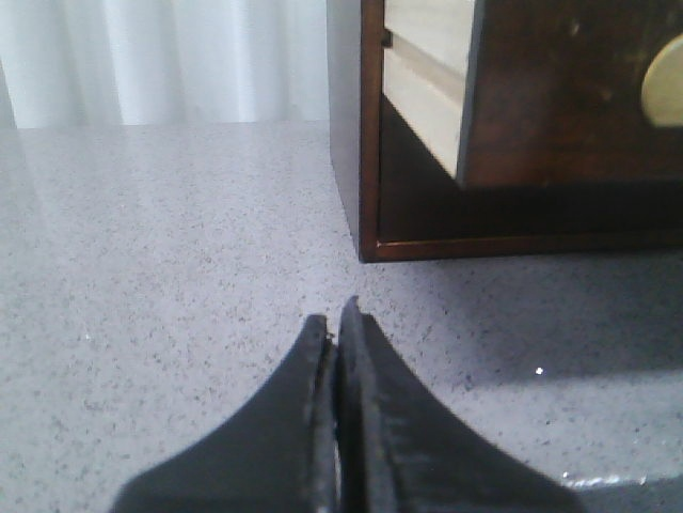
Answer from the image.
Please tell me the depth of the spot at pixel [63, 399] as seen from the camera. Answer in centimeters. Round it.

about 24 cm

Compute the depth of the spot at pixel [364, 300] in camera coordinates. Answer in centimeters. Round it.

about 31 cm

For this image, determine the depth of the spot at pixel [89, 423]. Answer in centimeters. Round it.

about 23 cm

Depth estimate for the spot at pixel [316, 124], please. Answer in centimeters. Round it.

about 74 cm

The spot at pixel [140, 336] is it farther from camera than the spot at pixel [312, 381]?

yes

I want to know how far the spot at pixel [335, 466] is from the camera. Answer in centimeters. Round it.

about 8 cm

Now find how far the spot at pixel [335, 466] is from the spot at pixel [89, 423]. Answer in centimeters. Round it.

about 19 cm

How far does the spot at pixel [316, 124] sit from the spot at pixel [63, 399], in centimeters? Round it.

about 55 cm

